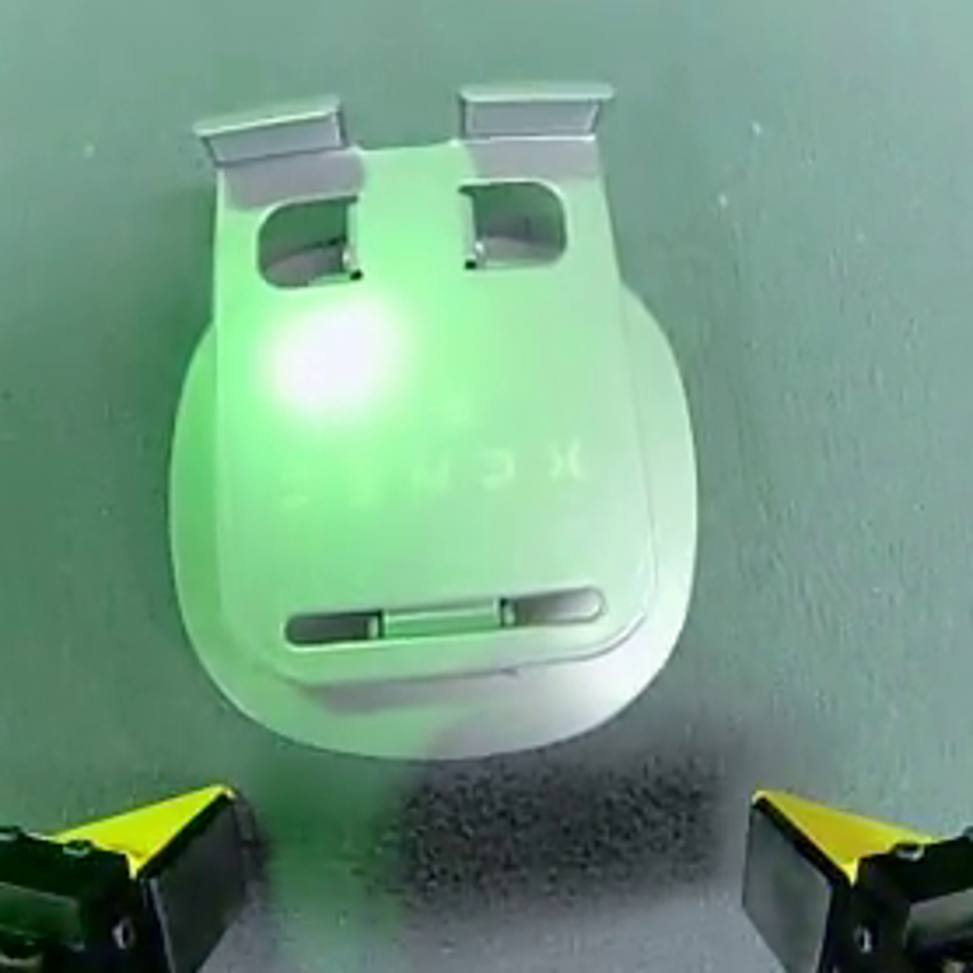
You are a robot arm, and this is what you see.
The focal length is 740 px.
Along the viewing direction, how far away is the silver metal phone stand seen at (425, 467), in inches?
The camera sees the silver metal phone stand seen at (425, 467) at a depth of 3.8 in.

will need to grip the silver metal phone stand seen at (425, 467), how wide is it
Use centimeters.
A grasp on the silver metal phone stand seen at (425, 467) requires a jaw opening of about 8.3 cm.

